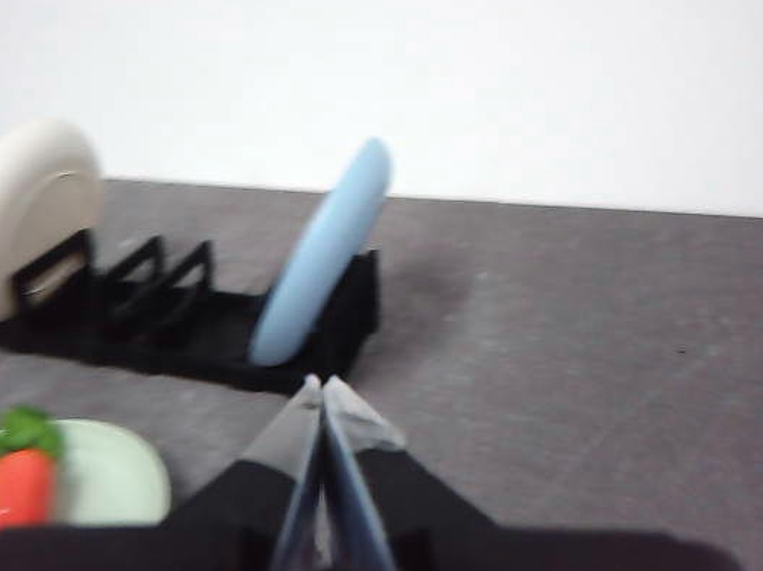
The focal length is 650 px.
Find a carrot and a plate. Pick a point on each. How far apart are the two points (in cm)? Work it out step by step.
Carrot: at (19, 481), depth ≈ 41.1 cm
Plate: at (336, 231), depth ≈ 41.6 cm
Gap across the image ≈ 25.2 cm
Depth gap = 41.6 - 41.1 = 0.5 cm
Straight-line distance = sqrt(gap across the image^2 + depth gap^2) = sqrt(25.2^2 + 0.5^2) = 25.2 cm
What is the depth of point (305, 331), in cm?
47.2
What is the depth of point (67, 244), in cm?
62.5
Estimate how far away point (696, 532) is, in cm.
37.9
